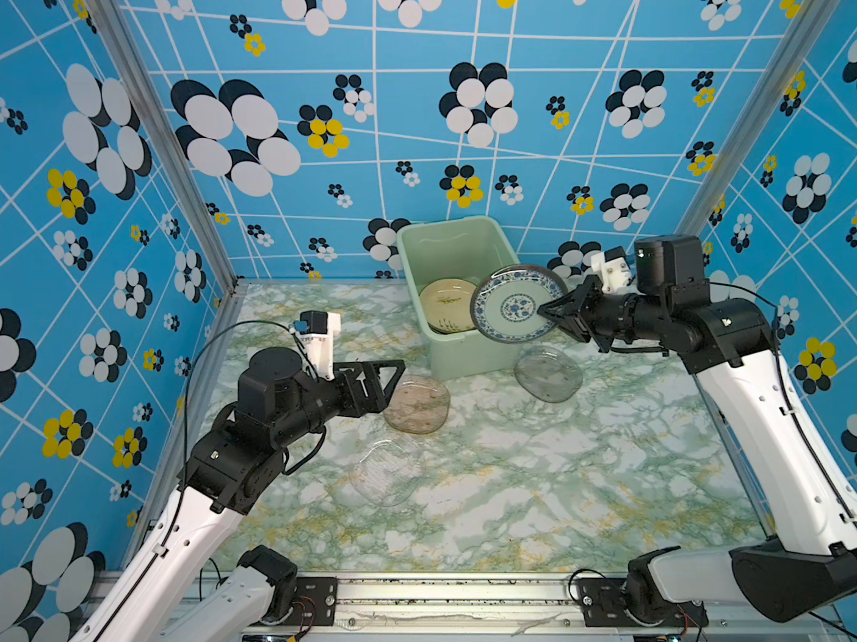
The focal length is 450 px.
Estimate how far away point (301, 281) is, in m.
1.249
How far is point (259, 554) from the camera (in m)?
0.679
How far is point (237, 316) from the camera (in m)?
1.166
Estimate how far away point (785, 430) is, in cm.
41.6
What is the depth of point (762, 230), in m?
0.901
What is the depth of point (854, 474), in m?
0.715
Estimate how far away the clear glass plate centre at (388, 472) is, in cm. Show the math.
Actual size ≈ 12.4 cm
Endpoints: (366, 451), (410, 494)
Apparent size = √((410 - 366)² + (494 - 451)²) = 62 px
Distance from the camera = focal length × actual size / apparent size = 450 × 12.4 / 62 = 90.0 cm
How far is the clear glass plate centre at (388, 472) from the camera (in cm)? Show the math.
Actual size ≈ 12.4 cm
Endpoints: (365, 495), (411, 449)
Apparent size = √((411 - 365)² + (495 - 449)²) = 65 px
Distance from the camera = focal length × actual size / apparent size = 450 × 12.4 / 65 = 85.8 cm
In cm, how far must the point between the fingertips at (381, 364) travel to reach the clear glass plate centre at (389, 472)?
32.8
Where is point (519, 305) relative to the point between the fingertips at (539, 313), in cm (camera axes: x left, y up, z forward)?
2.8, 1.3, 1.8
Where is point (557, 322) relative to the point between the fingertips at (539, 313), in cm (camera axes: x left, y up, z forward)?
-0.9, -1.4, -5.7
